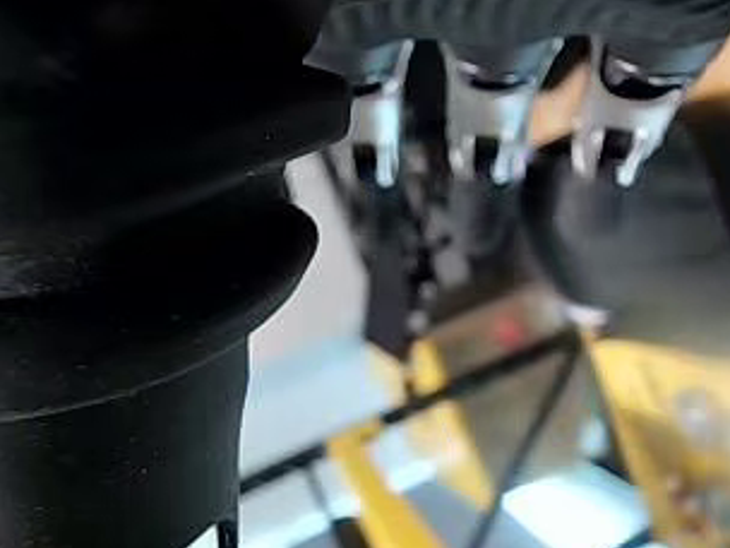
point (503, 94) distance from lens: 6.3 inches
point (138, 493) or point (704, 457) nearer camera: point (138, 493)
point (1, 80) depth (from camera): 1.9 inches
